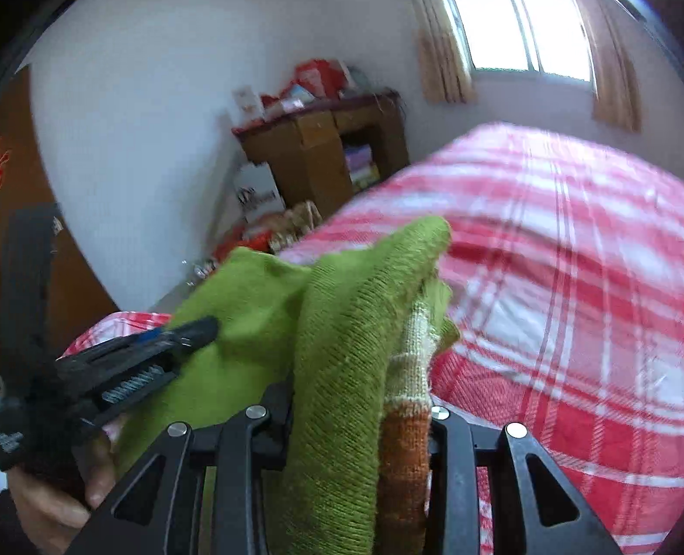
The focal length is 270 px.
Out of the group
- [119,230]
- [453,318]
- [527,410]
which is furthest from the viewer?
[119,230]

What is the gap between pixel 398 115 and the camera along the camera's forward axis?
1736mm

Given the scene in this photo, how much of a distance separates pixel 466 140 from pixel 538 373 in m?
0.698

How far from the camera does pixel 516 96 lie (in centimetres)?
117.1

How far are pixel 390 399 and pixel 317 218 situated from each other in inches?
54.45

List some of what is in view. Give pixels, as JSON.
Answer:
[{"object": "brown door", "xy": [21, 176]}]

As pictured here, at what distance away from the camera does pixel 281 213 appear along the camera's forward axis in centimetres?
148.9

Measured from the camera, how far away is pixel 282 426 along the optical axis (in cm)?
7.2

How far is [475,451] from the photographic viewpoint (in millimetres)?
58

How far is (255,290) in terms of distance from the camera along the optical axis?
0.624 feet

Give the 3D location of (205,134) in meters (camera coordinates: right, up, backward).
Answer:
(-0.820, 0.876, -1.292)

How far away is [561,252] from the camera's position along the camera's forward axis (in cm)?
18.0

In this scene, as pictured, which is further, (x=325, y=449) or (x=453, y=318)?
(x=453, y=318)

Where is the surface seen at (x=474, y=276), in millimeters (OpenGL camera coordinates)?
(101, 2, -187)

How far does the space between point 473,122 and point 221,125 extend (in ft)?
5.519

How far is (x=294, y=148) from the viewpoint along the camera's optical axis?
1.270 meters

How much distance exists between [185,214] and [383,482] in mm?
1651

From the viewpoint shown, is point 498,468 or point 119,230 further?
point 119,230
